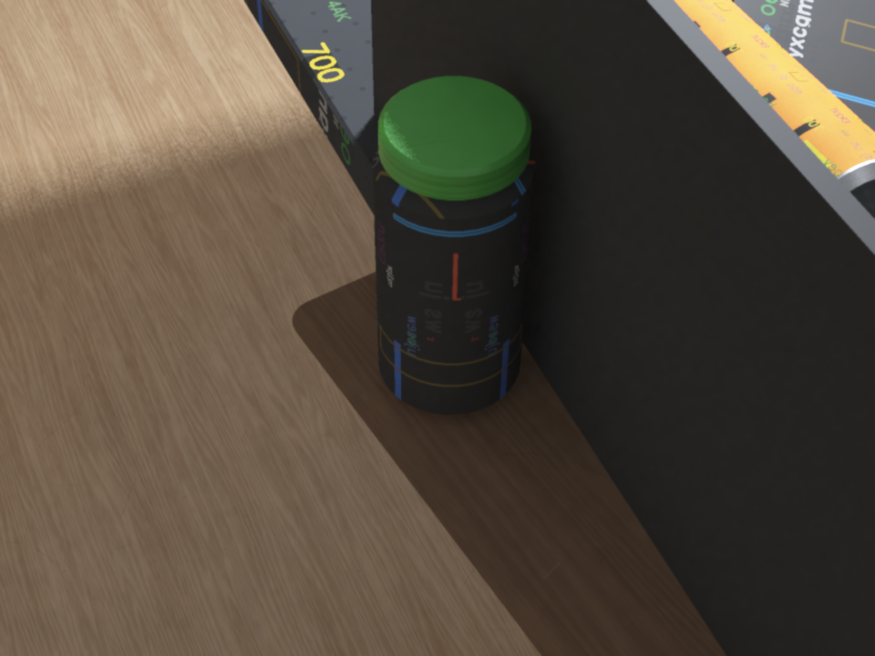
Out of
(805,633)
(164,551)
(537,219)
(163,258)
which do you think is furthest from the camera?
(163,258)

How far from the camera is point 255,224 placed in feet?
6.54

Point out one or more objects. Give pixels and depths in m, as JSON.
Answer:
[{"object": "jar", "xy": [452, 241], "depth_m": 0.563}]

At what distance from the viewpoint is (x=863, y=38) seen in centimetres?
65.7

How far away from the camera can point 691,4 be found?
1.957ft

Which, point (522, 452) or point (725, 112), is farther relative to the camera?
point (522, 452)

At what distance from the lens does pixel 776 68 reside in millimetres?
564

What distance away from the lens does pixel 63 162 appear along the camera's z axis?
2.07 meters

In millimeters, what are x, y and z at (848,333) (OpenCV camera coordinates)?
(112, 2, 424)

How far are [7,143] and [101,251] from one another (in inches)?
10.14

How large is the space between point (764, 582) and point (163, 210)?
157.6cm

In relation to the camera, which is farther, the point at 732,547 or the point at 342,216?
the point at 342,216

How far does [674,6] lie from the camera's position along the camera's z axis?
0.47m

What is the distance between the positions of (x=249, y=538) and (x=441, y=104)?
1.16 m

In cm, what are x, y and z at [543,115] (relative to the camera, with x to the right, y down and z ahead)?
(3.9, -7.9, 57.4)

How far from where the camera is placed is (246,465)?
1.73 m

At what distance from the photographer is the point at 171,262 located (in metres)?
1.95

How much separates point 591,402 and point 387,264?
0.10m
